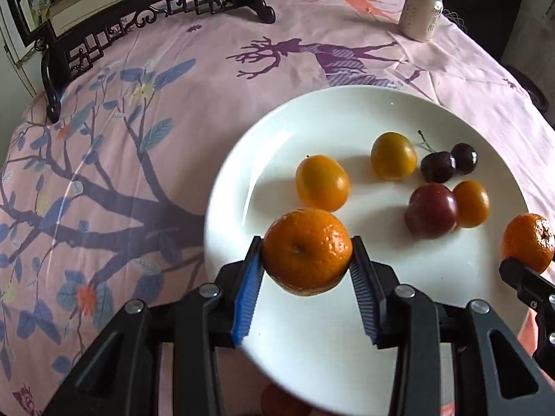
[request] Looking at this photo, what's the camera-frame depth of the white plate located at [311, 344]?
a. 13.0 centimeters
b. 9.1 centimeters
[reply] a
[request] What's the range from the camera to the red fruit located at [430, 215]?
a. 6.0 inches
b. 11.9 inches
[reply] a
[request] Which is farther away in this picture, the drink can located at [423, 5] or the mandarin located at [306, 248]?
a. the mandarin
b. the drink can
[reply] b
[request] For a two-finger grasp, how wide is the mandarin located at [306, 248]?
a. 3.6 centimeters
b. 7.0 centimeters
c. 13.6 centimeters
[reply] a
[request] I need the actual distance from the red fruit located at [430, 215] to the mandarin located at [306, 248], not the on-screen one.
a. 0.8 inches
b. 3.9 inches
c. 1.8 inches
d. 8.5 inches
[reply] b
